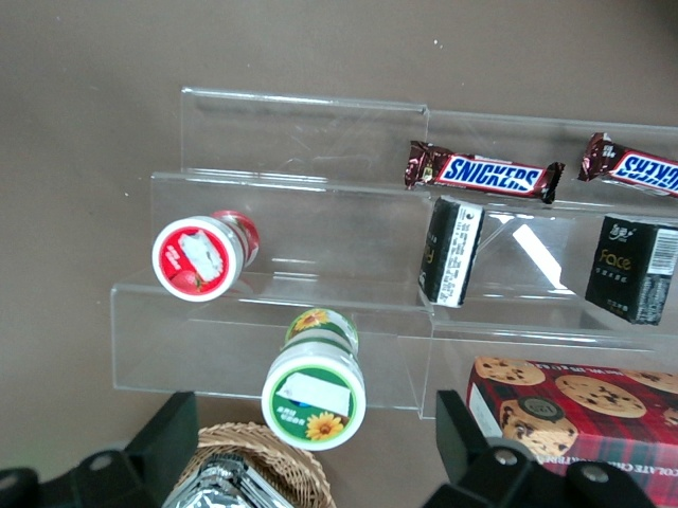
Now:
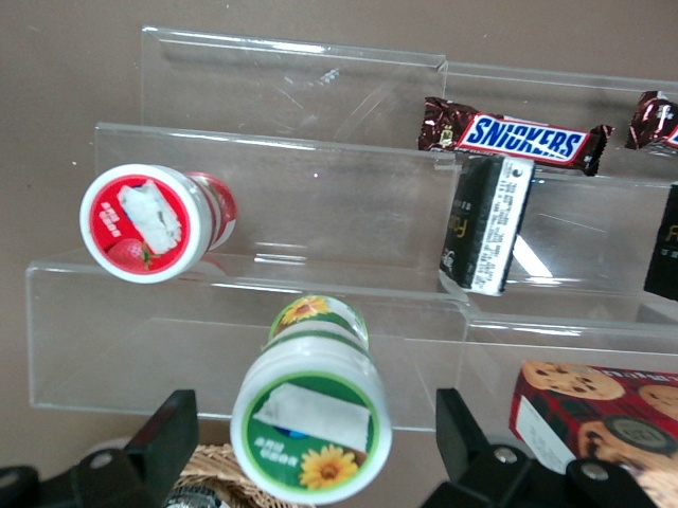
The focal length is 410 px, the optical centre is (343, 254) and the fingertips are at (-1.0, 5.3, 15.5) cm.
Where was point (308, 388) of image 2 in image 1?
[310, 375]
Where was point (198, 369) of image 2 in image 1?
[234, 362]
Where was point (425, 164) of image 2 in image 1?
[406, 201]
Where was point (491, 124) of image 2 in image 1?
[463, 163]
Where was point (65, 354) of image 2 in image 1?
[137, 350]
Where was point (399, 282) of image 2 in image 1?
[385, 294]
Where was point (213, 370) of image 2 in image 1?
[245, 363]
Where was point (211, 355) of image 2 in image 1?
[244, 351]
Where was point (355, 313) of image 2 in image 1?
[348, 321]
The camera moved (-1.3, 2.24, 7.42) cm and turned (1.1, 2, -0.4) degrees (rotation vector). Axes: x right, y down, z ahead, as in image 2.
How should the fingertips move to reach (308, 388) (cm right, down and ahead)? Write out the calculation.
Same point in image 1: (310, 375)
Lens distortion: small, but the shift is too small to rely on once the turn is undone
Estimated depth ≈ 13.2 cm
Right of the camera = (x − centre x) × depth ÷ focal length = (308 − 343) × 13.2 ÷ 410 = -1.1 cm
Down from the camera = (y − centre y) × depth ÷ focal length = (388 − 254) × 13.2 ÷ 410 = 4.3 cm
From the fingertips = (right, down, depth) − fingertips = (-1.1, 4.3, 13.2) − (-1.0, 5.3, 15.5) = (-0.1, -1.0, -2.3) cm
Between the fingers? maybe
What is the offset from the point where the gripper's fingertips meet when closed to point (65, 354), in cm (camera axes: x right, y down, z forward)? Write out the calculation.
Same point in image 1: (137, 350)
Lens distortion: small
Corrected for the turn = (137, 350) rotated by (-1.1, -2, 0.4) degrees = (117, 359)
Parallax in x = 117 − 65 = 52 px
Pixels from centre = 117 − 343 = -226 px
Depth = (focal length × move right − pixels from centre × move ahead) ÷ parallax = (410 × (-1.3) − (-226) × 7.42) ÷ 52 = (-533 − (-1676.92)) ÷ 52 = 1143.92 ÷ 52 = 22.0 cm
Right of the camera ≈ -15.1 cm
Down from the camera ≈ 5.4 cm
From the fingertips = (right, down, depth) − fingertips = (-15.1, 5.4, 22.0) − (-1.0, 5.3, 15.5) = (-14.1, 0.1, 6.5) cm
Between the fingers? no
